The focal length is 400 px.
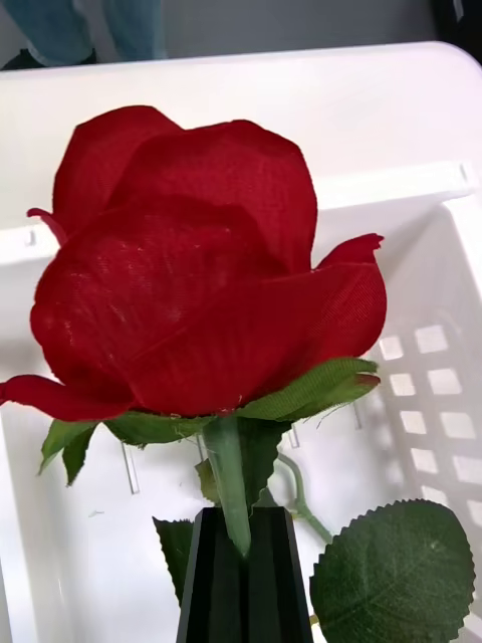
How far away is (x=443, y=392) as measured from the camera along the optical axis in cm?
23.1

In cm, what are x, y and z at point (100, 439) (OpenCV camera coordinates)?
(-8.5, 7.3, 24.7)

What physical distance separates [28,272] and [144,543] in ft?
0.576

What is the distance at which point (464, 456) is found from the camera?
0.226 m

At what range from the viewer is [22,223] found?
27.3 centimetres

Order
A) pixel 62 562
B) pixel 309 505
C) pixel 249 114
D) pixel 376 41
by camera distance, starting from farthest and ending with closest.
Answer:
pixel 376 41 > pixel 249 114 > pixel 309 505 > pixel 62 562

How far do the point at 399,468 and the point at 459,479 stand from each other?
4.7 centimetres

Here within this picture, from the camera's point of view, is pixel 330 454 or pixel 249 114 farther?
pixel 249 114

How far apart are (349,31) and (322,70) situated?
1.300 metres

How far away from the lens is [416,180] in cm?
18.8

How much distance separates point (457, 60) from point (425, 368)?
0.302 m

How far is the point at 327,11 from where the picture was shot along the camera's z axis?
1.328 m

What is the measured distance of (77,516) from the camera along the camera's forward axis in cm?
23.7

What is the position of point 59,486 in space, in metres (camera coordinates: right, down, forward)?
(-0.107, 0.100, 0.239)

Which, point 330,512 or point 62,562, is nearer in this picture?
point 62,562

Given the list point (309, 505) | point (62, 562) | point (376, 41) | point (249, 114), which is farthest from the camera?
point (376, 41)

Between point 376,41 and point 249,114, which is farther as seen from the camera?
point 376,41

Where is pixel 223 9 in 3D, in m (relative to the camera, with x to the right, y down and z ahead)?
(-0.039, -0.976, 1.215)

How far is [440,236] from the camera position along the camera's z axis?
0.671 feet

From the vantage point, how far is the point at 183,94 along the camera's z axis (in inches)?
12.18

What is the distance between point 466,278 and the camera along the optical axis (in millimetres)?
199

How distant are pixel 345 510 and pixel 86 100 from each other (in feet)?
1.154

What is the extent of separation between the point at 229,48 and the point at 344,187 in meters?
1.271
